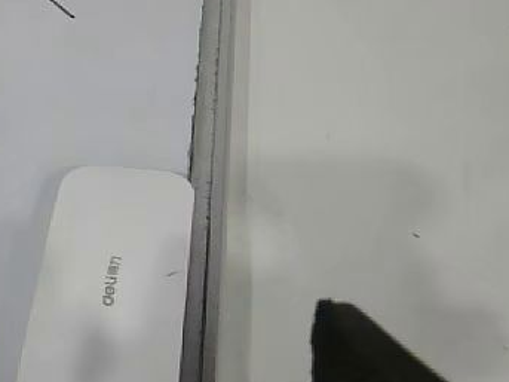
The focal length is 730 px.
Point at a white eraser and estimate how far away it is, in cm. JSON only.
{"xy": [98, 370], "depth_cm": 27.6}
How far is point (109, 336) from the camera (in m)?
0.283
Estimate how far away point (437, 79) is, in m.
0.415
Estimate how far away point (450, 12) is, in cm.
44.6
